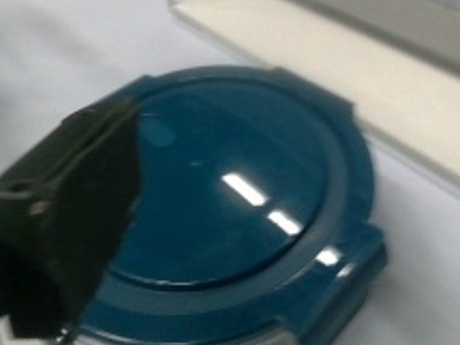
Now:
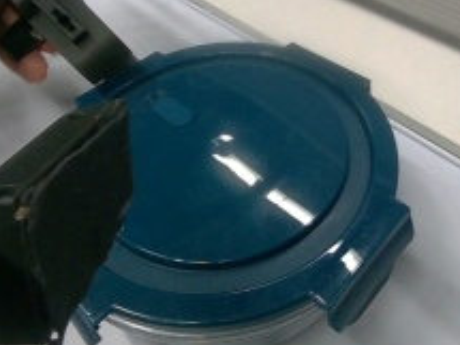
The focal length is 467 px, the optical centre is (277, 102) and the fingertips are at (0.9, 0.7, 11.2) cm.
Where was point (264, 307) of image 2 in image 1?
[236, 329]
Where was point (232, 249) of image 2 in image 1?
[208, 271]
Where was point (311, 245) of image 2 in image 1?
[283, 267]
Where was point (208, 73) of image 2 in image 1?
[193, 96]
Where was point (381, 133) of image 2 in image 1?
[359, 154]
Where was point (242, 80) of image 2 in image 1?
[226, 102]
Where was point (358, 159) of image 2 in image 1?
[335, 181]
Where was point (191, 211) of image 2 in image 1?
[169, 231]
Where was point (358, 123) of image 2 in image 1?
[337, 143]
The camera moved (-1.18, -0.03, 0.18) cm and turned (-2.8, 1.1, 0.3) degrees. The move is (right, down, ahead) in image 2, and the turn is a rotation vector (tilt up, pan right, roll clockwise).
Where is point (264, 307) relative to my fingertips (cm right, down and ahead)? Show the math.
In image 1: (236, 329)
Lens distortion: small
Corrected for the turn = (236, 329) rotated by (2.8, -1.1, -0.3) degrees = (229, 302)
Disparity in x = 229 - 264 = -35 px
Pixels from centre = 229 - 277 = -48 px
Depth = (focal length × move right - pixels from centre × move ahead) / disparity = (467 × (-1.18) - (-48) × 0.18) / (-35) = (-551.06 - (-8.64)) / (-35) = -542.42 / (-35) = 15.5 cm
Right of the camera = (x - centre x) × depth / focal length = (264 - 277) × 15.5 / 467 = -0.4 cm
Down from the camera = (y - centre y) × depth / focal length = (307 - 102) × 15.5 / 467 = 6.8 cm
From the fingertips = (right, down, depth) - fingertips = (-0.4, 6.8, 15.5) - (0.9, 0.7, 11.2) = (-1.3, 6.1, 4.3) cm
If I closed now, would that point be between the fingertips? no
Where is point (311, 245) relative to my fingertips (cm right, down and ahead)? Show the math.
In image 1: (283, 267)
Lens distortion: small
Corrected for the turn = (283, 267) rotated by (2.8, -1.1, -0.3) degrees = (275, 242)
Disparity in x = 275 - 311 = -36 px
Pixels from centre = 275 - 277 = -2 px
Depth = (focal length × move right - pixels from centre × move ahead) / disparity = (467 × (-1.18) - (-2) × 0.18) / (-36) = (-551.06 - (-0.36)) / (-36) = -550.7 / (-36) = 15.3 cm
Right of the camera = (x - centre x) × depth / focal length = (311 - 277) × 15.3 / 467 = 1.1 cm
Down from the camera = (y - centre y) × depth / focal length = (245 - 102) × 15.3 / 467 = 4.7 cm
From the fingertips = (right, down, depth) - fingertips = (1.1, 4.7, 15.3) - (0.9, 0.7, 11.2) = (0.2, 4.0, 4.1) cm
If I closed now, would that point be between the fingertips? no
